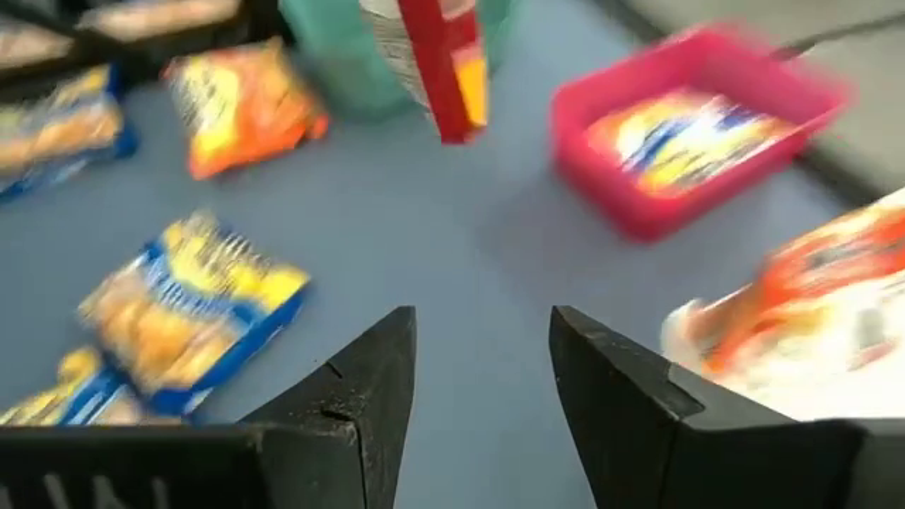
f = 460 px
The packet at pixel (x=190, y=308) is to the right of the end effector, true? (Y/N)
N
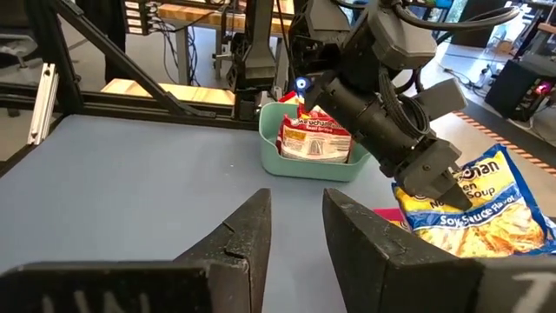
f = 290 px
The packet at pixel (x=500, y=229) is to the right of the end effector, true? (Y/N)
Y
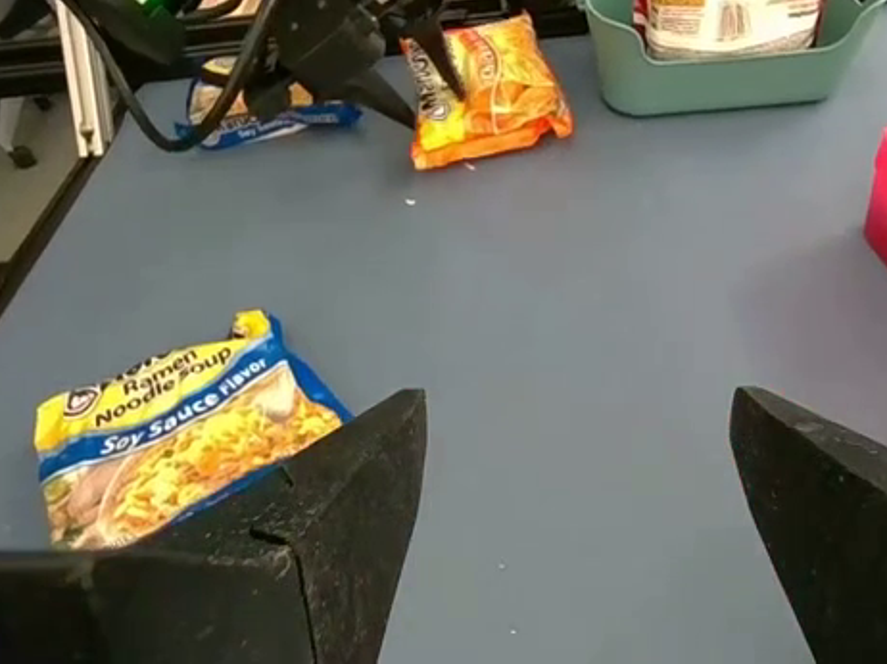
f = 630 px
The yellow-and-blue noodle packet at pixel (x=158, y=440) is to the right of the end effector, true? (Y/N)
N
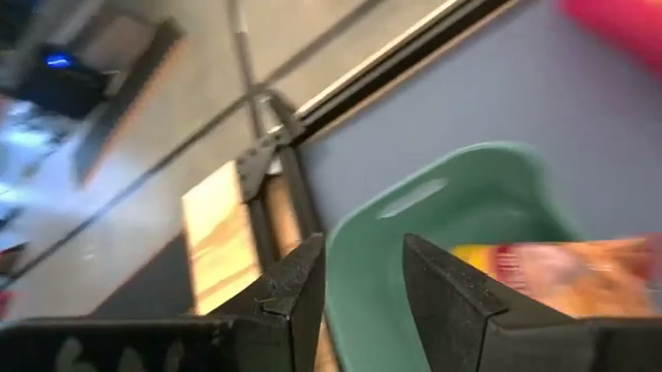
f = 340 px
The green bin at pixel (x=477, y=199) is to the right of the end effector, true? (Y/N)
Y
